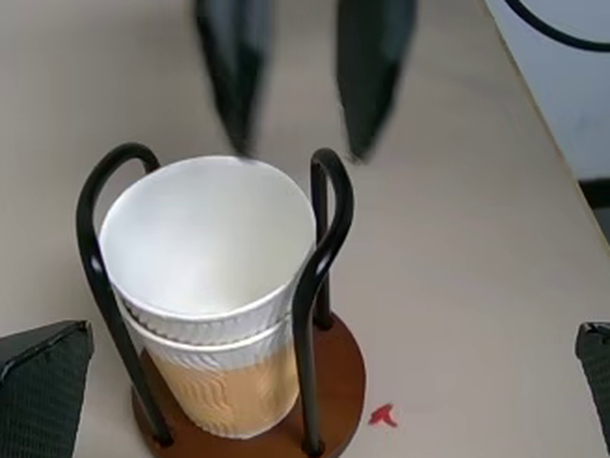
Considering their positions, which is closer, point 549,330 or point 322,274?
point 322,274

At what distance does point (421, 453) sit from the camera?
308 millimetres

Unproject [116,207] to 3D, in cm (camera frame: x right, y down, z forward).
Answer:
(-6.5, -0.7, 25.0)

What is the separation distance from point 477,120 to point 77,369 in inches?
14.85

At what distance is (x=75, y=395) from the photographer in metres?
0.093

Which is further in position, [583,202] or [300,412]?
[583,202]

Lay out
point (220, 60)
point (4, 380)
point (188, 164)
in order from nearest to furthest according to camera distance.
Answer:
point (4, 380) < point (220, 60) < point (188, 164)

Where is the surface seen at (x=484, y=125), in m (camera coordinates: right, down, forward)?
(0.103, -0.059, 0.437)

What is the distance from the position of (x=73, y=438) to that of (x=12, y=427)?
0.87 inches

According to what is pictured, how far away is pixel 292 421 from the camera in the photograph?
30.7 centimetres

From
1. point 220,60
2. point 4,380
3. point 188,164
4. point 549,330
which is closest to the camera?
point 4,380

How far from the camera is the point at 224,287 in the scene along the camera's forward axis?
0.291 metres

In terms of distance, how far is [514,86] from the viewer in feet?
1.500

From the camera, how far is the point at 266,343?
241mm

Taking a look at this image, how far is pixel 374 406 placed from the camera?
0.322 meters

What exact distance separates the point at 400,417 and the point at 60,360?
0.251 meters

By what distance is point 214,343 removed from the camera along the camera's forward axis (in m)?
0.234

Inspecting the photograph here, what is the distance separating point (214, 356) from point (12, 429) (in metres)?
0.167

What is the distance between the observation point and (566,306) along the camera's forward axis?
355mm

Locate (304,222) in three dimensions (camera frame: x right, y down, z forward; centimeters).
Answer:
(-0.1, -0.2, 25.4)

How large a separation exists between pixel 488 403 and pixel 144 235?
16.8 cm

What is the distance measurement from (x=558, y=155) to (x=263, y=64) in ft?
0.903

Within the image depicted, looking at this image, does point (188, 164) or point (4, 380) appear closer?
point (4, 380)
